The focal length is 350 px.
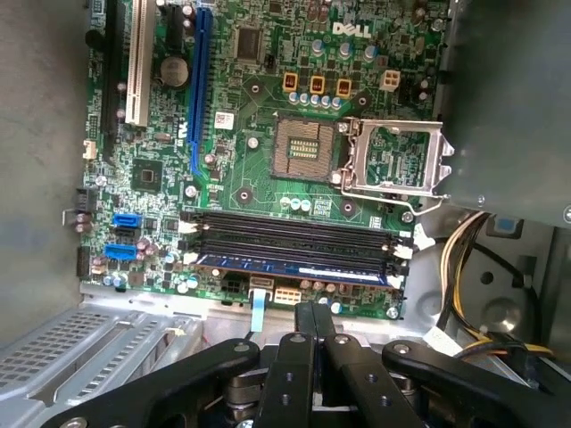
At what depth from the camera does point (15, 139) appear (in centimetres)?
19.7

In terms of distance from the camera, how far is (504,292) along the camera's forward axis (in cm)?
26.7

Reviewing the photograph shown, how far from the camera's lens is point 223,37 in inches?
9.48

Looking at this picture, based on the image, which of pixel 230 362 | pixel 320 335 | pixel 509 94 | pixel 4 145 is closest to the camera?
pixel 230 362

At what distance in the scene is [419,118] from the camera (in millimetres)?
243

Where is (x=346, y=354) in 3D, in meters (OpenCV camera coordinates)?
(0.019, 0.042, 0.109)

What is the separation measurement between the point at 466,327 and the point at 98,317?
0.875 ft

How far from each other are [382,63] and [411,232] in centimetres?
11.8

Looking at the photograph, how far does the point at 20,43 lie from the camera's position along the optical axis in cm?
19.4

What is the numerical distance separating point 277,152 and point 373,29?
0.345 ft

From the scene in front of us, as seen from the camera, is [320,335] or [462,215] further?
[462,215]

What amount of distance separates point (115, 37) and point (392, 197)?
8.60 inches

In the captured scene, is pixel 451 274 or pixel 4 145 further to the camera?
pixel 451 274

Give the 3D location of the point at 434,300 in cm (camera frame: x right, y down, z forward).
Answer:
(11.4, 6.3, 27.0)

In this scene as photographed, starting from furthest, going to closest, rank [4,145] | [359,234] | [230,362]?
1. [359,234]
2. [4,145]
3. [230,362]

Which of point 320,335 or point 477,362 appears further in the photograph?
point 477,362

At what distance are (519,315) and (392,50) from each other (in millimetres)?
220

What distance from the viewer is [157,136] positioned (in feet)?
0.818

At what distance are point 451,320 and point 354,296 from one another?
0.075 m

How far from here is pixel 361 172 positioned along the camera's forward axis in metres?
0.242

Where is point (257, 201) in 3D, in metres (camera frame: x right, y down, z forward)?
(-0.021, -0.012, 0.254)

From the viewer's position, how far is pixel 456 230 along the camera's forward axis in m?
0.247

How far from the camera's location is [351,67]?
0.240 meters
